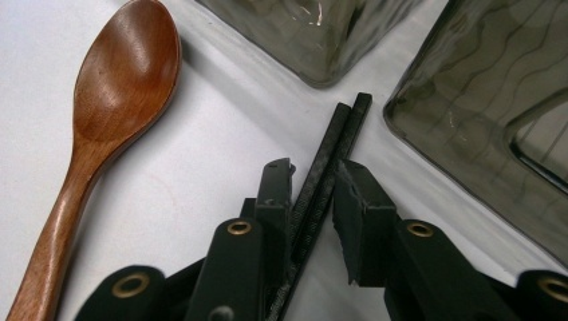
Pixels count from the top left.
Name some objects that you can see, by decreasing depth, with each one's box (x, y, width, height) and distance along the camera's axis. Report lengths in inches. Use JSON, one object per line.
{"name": "brown wooden spoon", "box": [8, 0, 173, 321], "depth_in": 4.4}
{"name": "clear gray plastic container", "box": [198, 0, 223, 87], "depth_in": 4.2}
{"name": "clear gray plastic container", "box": [384, 0, 184, 266], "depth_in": 3.1}

